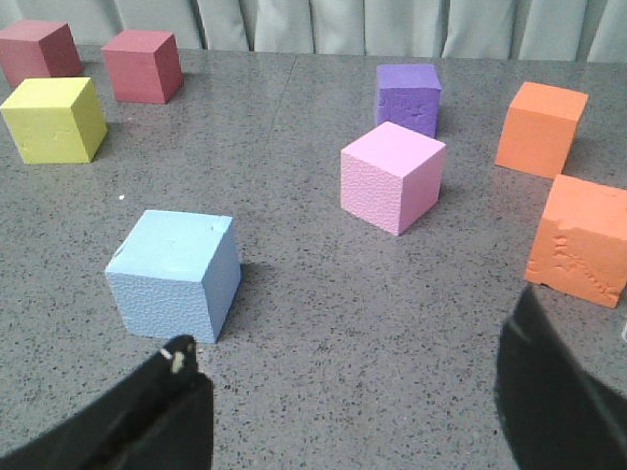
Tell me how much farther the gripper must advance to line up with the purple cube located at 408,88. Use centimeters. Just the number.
42.6
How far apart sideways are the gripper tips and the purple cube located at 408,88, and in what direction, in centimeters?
right 6.1
